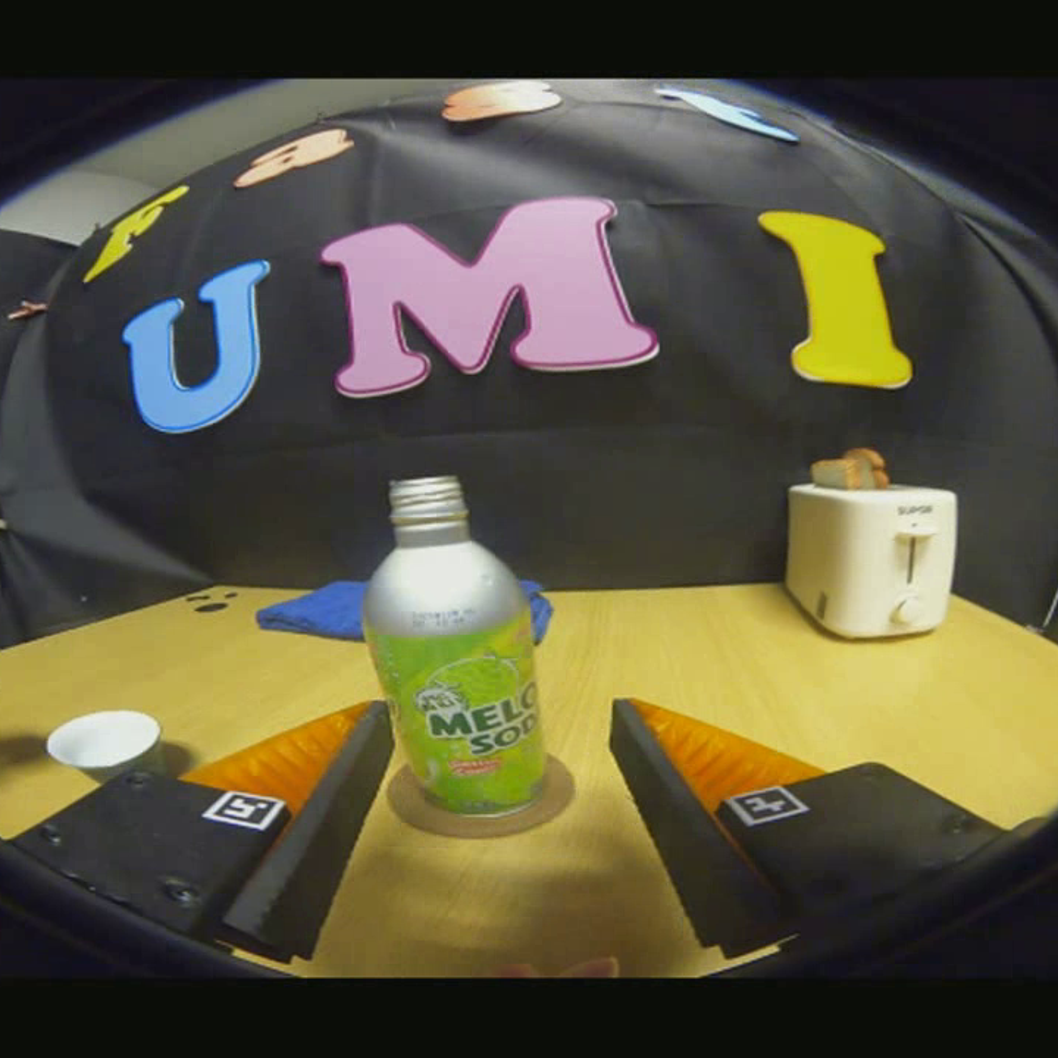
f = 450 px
Which way along the image's horizontal axis does the white toaster need to go to meet the bottle? Reply with left or right.
=> left
Relative to the camera, is the round brown coaster at (419, 813) closer or farther than the white toaster?
=> closer
Is the bottle too wide to fit between the fingers when they open to 30 millimeters?
=> yes
Hey, can you tell me whether the bottle is closer to the camera or farther from it than the white toaster?
=> closer
